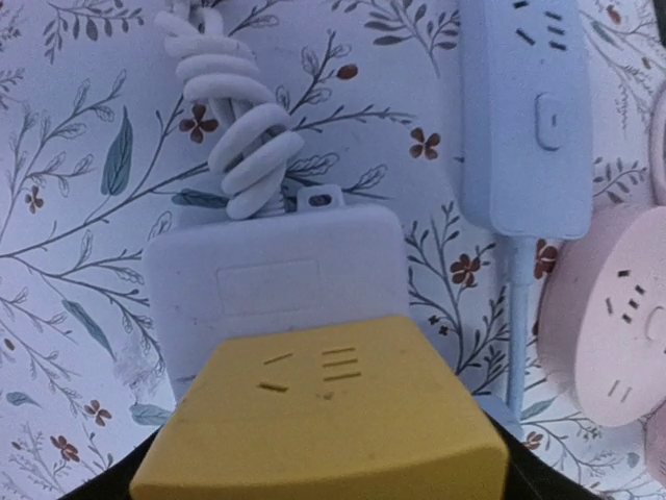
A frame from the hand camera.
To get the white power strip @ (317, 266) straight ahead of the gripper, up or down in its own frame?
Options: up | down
up
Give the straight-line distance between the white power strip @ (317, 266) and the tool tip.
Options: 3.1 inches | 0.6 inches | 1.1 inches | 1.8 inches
1.8 inches
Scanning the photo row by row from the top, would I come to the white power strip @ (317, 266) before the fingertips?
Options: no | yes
yes
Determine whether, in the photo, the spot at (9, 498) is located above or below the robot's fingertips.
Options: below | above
below
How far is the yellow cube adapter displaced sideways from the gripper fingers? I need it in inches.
0.1 inches right
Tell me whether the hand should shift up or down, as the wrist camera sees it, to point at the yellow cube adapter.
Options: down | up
up
